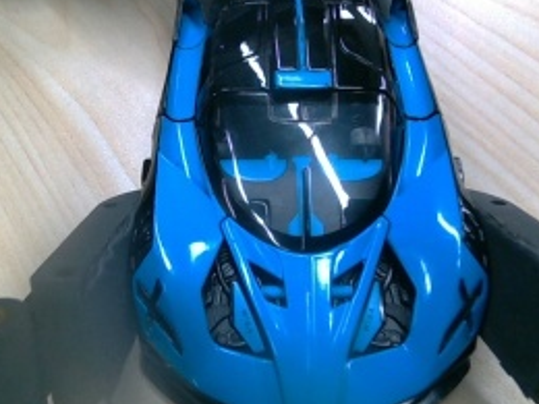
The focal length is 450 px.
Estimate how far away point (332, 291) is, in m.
0.080
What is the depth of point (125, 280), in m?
0.077
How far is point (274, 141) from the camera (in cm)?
9.1
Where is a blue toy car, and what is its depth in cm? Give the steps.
Position in the image: (309, 282)
Edge pixels: (144, 190), (459, 190)
Apparent size = 459 - 144 = 315 px
True size: about 5.5 cm
Depth = focal length * true size / apparent size = 450 * 5.5 / 315 = 7.9 cm
